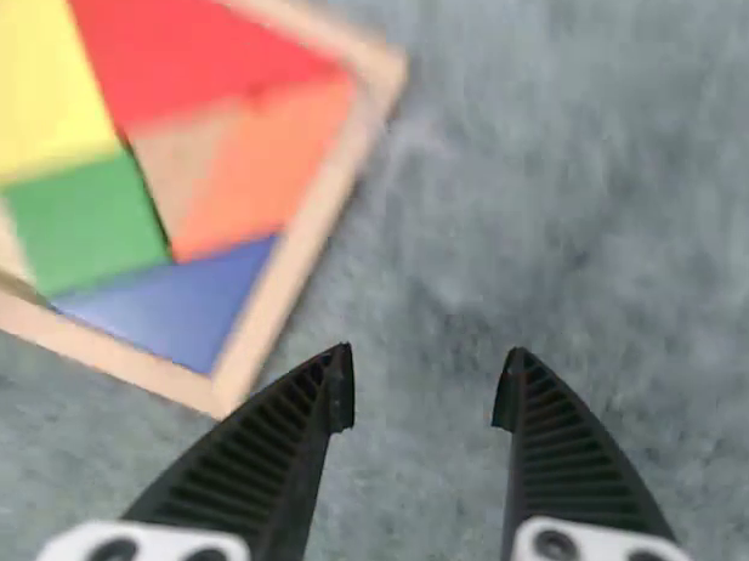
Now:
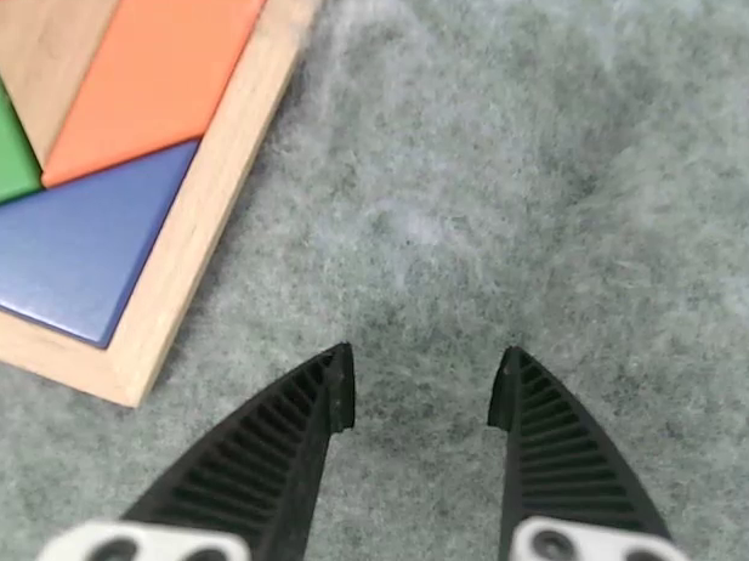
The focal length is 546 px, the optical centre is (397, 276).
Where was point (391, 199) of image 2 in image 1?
[425, 268]
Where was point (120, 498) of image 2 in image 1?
hidden
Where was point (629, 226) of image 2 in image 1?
[615, 290]
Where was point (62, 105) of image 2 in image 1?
[189, 203]
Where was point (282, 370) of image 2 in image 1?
hidden
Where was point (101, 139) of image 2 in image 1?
[216, 227]
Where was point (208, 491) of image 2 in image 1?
on the gripper
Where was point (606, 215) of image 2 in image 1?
[596, 281]
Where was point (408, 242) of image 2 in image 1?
[438, 300]
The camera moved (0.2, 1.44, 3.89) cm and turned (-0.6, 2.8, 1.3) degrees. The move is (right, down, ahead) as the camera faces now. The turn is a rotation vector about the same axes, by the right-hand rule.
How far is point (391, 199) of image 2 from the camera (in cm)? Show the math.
Same point in image 1: (425, 268)
Lens distortion: small
Without the rotation = (425, 268) rotated by (0.6, -2.8, -1.3) degrees = (398, 262)
Shift in y = 262 - 199 = 63 px
Pixels from centre = 262 - 276 = -14 px
Depth = (focal length · move down - pixels from centre · move ahead) / shift = (546 · 1.44 - (-14) · 3.89) / 63 = (786.24 - (-54.46)) / 63 = 840.7 / 63 = 13.3 cm
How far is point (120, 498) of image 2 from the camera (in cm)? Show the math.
Same point in image 1: hidden, so can't triangulate
Depth ≈ 12.7 cm
